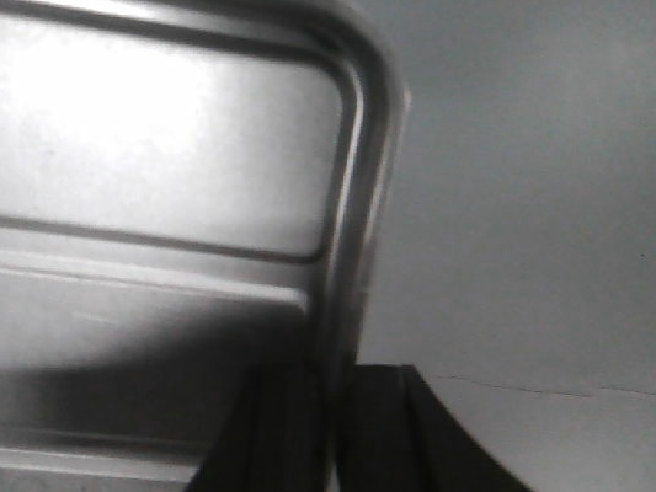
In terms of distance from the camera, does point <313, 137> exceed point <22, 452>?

no

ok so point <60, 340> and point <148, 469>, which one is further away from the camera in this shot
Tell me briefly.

Point <148, 469>.

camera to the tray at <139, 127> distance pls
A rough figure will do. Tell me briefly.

0.12 m or so.

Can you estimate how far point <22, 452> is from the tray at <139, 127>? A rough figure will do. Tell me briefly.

roughly 0.08 m

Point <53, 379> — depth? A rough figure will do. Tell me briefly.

Approximately 0.13 m.

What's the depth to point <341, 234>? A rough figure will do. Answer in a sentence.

It's 0.12 m away.

